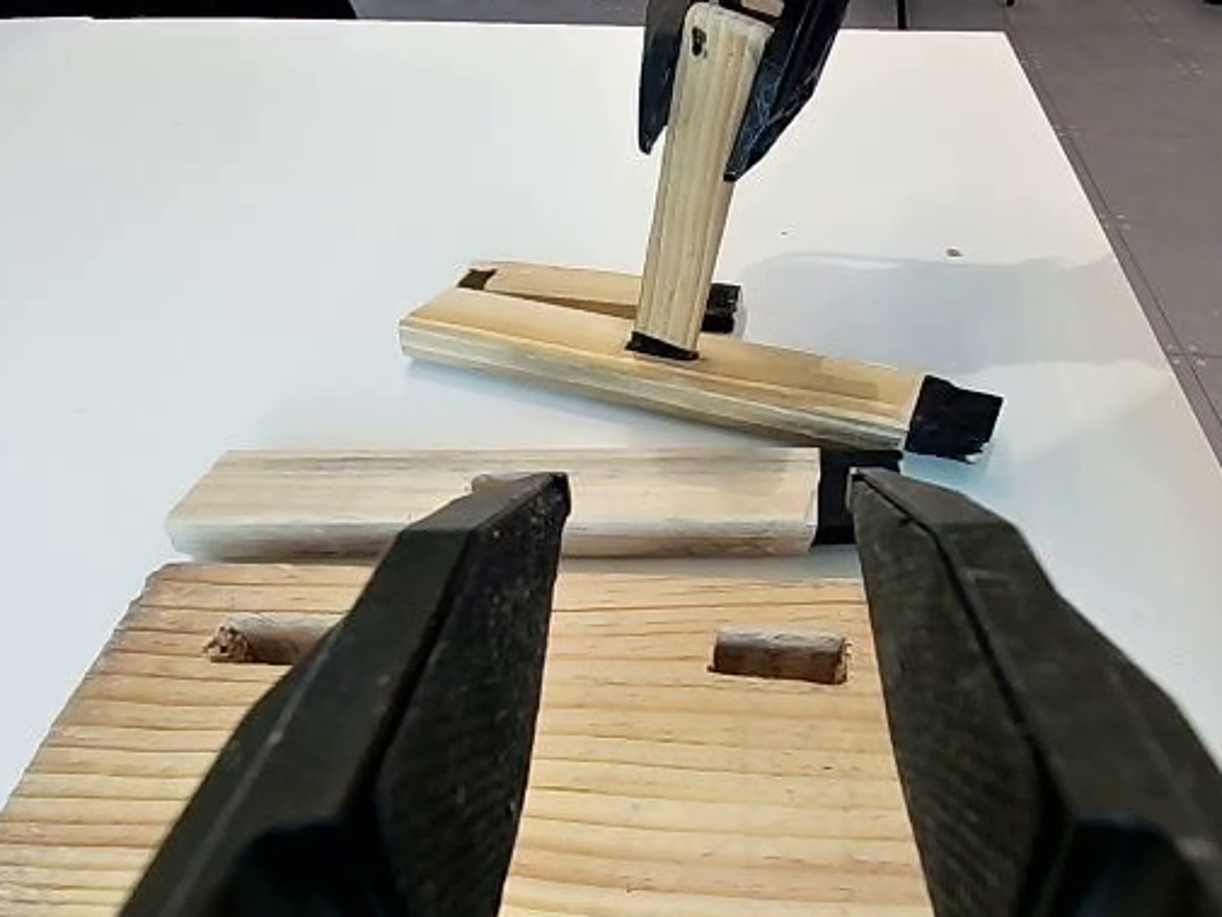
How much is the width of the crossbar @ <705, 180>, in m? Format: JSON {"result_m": 0.025}
